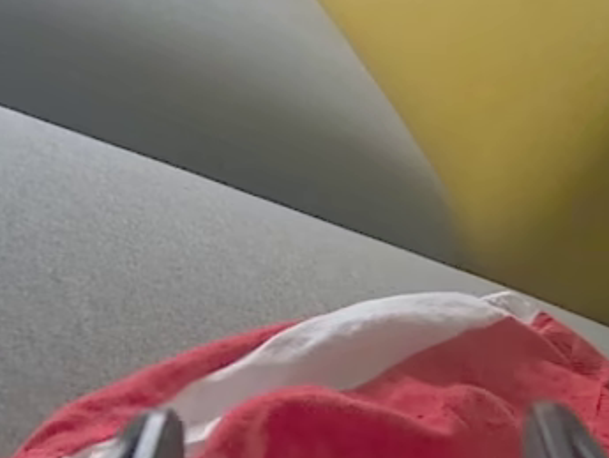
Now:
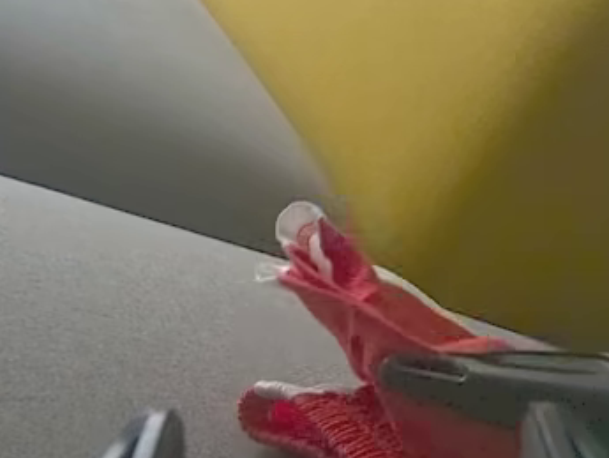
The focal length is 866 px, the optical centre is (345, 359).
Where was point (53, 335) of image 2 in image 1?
[202, 332]
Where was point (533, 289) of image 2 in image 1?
out of view
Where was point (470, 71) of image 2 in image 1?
[593, 52]
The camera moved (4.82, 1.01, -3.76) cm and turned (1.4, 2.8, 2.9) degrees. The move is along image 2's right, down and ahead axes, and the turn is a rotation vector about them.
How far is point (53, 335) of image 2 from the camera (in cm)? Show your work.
In image 1: (202, 332)
Lens distortion: small
With the camera's turn undone = (202, 332) rotated by (-1.4, -2.8, -2.9) degrees = (158, 361)
Parallax in x = 158 - 53 = 105 px
Pixels from centre = 158 - 345 = -187 px
Depth = (focal length × move right - pixels from centre × move ahead) / parallax = (866 × 4.82 - (-187) × (-3.76)) / 105 = (4174.12 - 703.12) / 105 = 3471 / 105 = 33.1 cm
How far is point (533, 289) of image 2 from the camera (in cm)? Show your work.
In image 1: out of view, so can't triangulate
Depth by eye ≈ 82.2 cm
